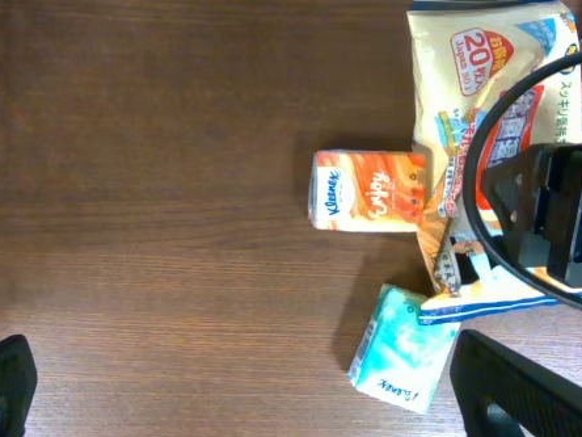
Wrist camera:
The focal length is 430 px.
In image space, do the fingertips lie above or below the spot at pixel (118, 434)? In the picture, the fingertips are above the spot at pixel (118, 434).
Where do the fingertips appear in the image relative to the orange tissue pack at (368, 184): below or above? The fingertips appear below the orange tissue pack at (368, 184) in the image.
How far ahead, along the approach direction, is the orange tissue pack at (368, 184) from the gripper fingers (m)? The orange tissue pack at (368, 184): 0.195 metres.
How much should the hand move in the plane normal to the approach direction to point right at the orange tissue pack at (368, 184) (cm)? It's 8.4 centimetres to the right and 4.2 centimetres down in the gripper's frame.
